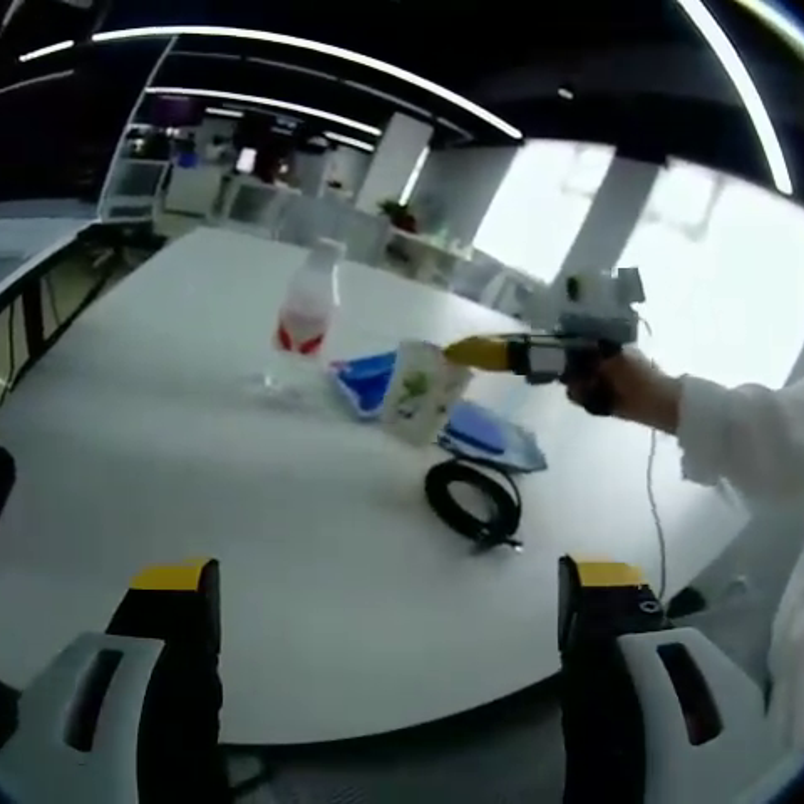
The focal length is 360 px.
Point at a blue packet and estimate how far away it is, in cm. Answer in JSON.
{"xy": [365, 382], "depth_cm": 42.5}
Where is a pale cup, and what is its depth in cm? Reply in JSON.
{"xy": [419, 389], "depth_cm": 30.7}
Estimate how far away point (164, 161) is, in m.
1.77
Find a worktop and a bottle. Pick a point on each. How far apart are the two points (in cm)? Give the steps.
Worktop: at (226, 553), depth ≈ 22.0 cm
Bottle: at (305, 319), depth ≈ 32.6 cm
Offset in the image plane ≈ 19.2 cm
Depth offset = 32.6 − 22.0 = 10.6 cm
Total distance = √(offset in the image plane² + depth offset²) = √(19.2² + 10.6²) = 21.9 cm
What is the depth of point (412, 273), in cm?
359.6
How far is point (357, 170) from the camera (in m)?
4.89
